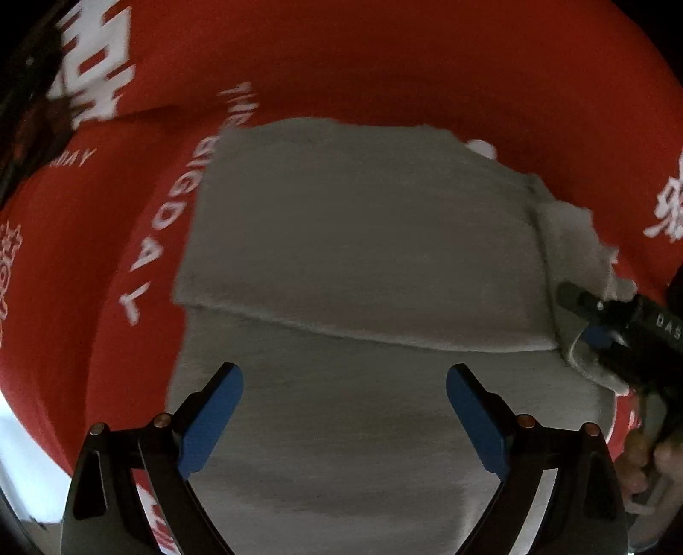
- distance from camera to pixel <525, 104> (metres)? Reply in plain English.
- The camera is separated from pixel <525, 104> by 0.150 metres.
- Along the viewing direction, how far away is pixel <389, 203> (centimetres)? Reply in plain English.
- Pixel <389, 203> sits 16.5 centimetres from the camera.
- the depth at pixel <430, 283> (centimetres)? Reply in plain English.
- In camera coordinates, pixel <430, 283> has a depth of 15.0 centimetres.
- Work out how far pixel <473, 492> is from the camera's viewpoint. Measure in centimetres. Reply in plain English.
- Pixel <473, 492> is at a depth of 11.1 centimetres.
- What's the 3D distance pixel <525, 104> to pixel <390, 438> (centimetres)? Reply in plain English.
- From pixel <525, 104> to pixel <390, 438> it is 28.5 centimetres.
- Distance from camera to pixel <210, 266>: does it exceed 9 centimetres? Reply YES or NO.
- YES
